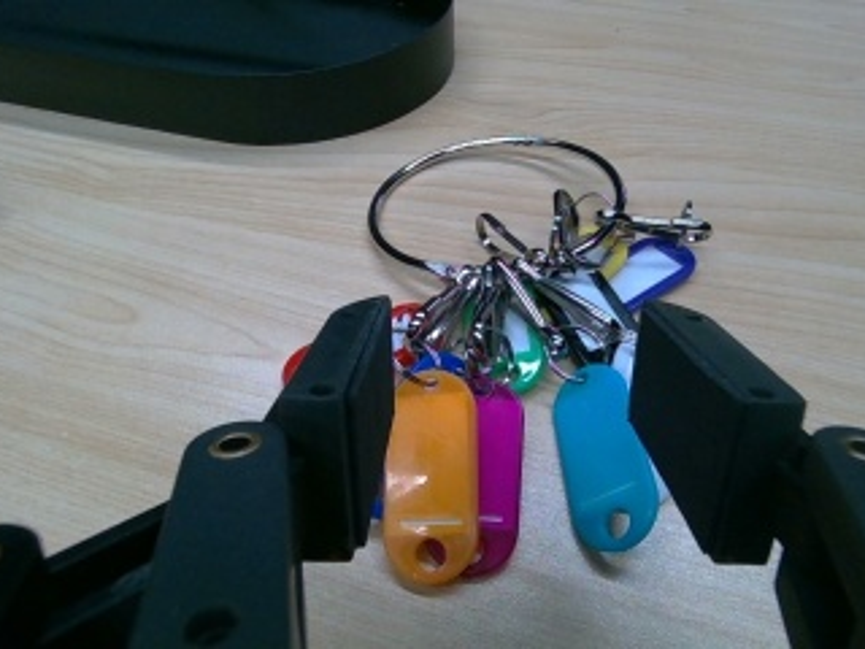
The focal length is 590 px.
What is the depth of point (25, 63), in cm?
24.5
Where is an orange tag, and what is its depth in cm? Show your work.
Pixel: (433, 455)
Edge pixels: (431, 371), (431, 582)
Size in pixels = 582 - 371 = 211 px
Real size ≈ 4.7 cm
Distance = focal length × real size / size in pixels = 590 × 4.7 / 211 = 13.1 cm
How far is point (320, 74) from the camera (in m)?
0.22
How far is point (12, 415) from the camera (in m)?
0.16
